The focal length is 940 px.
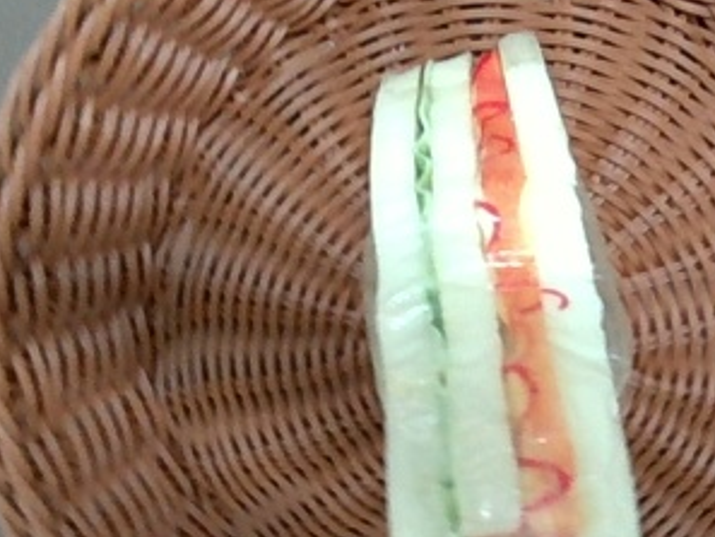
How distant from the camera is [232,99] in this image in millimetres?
287

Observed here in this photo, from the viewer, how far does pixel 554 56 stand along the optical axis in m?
0.268

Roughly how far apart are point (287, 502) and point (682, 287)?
14.0 centimetres

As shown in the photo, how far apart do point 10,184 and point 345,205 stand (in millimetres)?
88

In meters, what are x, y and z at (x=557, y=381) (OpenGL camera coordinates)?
(0.041, -0.023, -0.188)

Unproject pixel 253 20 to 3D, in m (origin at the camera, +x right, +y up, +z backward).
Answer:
(-0.028, 0.069, -0.271)

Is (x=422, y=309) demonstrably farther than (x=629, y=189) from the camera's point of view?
No

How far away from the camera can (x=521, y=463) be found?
0.583 feet

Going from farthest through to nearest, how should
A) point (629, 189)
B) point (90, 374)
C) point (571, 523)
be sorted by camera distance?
point (90, 374) > point (629, 189) > point (571, 523)

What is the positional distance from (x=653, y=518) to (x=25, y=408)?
0.613 ft

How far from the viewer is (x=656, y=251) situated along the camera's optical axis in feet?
0.875

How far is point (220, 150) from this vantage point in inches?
11.40

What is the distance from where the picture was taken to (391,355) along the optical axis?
200 mm

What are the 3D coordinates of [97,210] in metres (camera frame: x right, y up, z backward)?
(-0.072, 0.016, -0.276)

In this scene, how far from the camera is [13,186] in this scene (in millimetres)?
254

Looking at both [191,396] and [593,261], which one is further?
[191,396]

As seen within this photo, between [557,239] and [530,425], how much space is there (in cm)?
4.6

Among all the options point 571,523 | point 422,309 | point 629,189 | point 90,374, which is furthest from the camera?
point 90,374

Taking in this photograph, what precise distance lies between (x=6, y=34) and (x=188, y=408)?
0.420 feet

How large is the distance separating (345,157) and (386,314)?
8.6 cm

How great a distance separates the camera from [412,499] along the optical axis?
0.179 meters

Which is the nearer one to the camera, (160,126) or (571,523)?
(571,523)

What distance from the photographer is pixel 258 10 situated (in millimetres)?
269
